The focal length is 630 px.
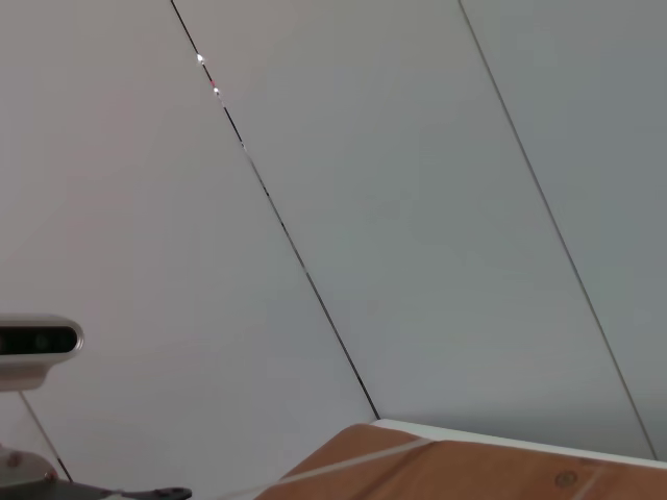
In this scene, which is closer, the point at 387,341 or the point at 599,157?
the point at 599,157

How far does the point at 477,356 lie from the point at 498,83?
0.350 meters

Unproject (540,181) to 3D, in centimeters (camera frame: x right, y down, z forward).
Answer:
(19.8, -6.9, 62.8)

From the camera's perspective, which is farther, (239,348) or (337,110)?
(239,348)

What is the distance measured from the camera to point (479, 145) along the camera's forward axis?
2.170 feet

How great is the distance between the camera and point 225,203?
0.940 m

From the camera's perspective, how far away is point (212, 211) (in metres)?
0.928

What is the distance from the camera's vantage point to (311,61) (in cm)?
79.2

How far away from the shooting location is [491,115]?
25.06 inches

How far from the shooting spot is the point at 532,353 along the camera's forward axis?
0.730 metres

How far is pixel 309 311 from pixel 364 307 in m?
0.107

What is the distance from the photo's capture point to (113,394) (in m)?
0.830

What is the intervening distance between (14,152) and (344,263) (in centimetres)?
45.8

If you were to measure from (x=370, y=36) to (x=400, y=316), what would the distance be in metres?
0.377

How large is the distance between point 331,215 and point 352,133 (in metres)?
0.146

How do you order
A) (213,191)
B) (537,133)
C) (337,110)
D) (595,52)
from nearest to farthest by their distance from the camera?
(595,52) < (537,133) < (337,110) < (213,191)

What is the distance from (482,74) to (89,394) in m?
0.613

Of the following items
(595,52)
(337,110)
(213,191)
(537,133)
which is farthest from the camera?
(213,191)

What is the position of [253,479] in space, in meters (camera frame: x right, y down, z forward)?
(-0.126, 0.332, 0.924)

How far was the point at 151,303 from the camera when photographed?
2.854ft

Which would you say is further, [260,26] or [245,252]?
[245,252]

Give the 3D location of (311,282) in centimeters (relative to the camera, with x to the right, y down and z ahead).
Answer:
(-4.7, 5.0, 101.0)

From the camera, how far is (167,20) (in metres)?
0.903
